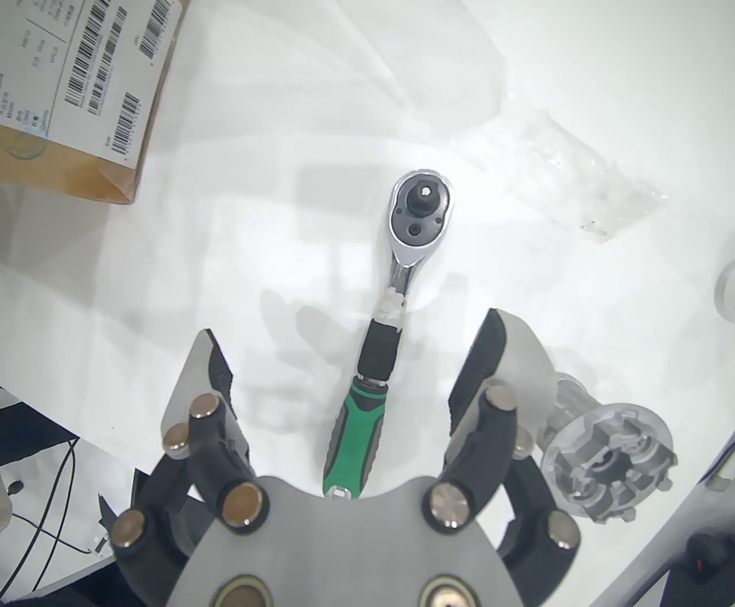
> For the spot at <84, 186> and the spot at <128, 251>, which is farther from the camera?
I think the spot at <128, 251>.
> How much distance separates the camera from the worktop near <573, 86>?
It's roughly 13cm from the lens.
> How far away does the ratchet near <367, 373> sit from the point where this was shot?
It's about 16cm away.
